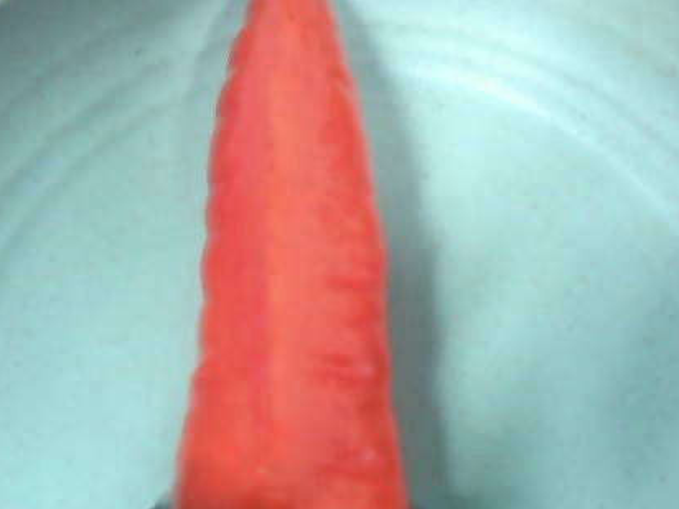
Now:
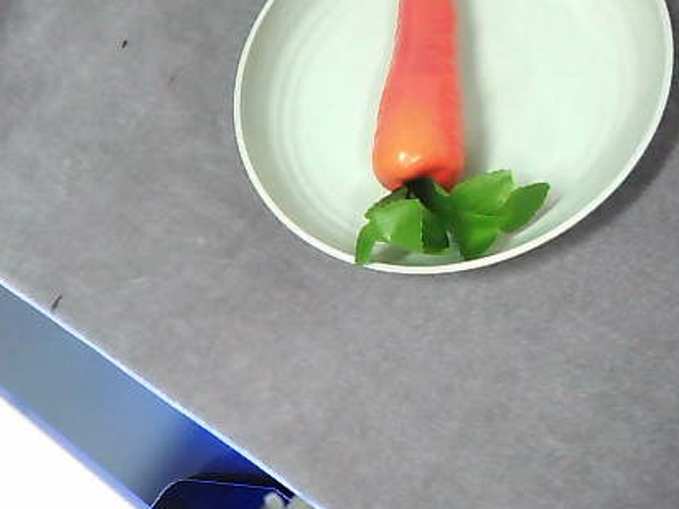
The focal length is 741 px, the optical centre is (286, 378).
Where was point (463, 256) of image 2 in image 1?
out of view
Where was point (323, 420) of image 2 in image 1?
out of view
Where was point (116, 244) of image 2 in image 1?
out of view
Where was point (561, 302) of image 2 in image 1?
out of view
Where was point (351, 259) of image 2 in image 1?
out of view
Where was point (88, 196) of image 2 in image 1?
out of view
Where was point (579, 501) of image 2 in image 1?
out of view
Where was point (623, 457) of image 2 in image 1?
out of view
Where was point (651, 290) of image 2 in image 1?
out of view
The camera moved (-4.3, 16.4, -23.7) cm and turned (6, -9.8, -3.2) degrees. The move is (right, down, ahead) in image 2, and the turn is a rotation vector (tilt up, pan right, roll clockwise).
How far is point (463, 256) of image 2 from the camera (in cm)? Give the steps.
In image 1: out of view, so can't triangulate
Estimated depth ~ 33.2 cm
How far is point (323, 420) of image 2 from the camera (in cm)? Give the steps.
In image 1: out of view, so can't triangulate
Estimated depth ~ 34.8 cm
